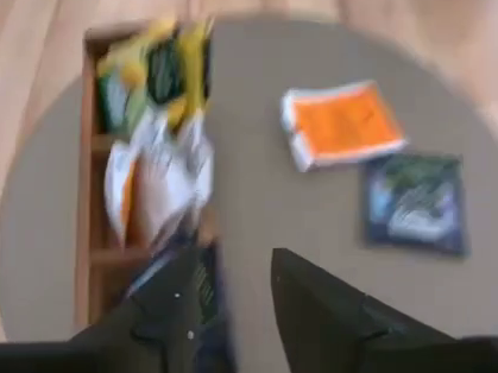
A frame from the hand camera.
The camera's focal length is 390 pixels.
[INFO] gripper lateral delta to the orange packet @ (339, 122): Right: 9.3 centimeters.
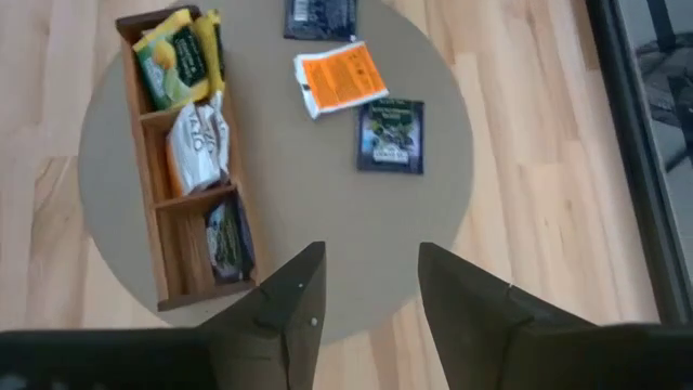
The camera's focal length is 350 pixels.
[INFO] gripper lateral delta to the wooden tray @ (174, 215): Left: 15.6 centimeters.
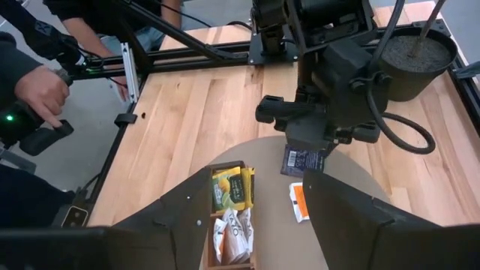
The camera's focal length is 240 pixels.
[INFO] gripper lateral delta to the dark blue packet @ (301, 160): Right: 10.8 centimeters.
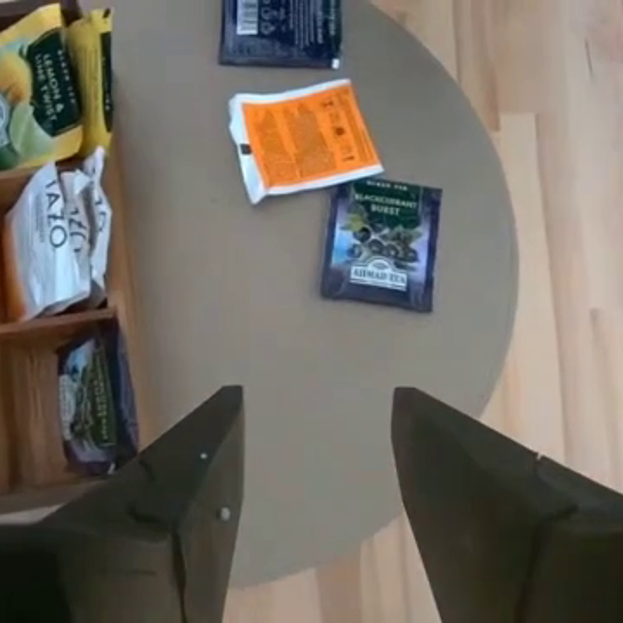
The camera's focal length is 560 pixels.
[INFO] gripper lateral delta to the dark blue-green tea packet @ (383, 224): Right: 5.3 centimeters.
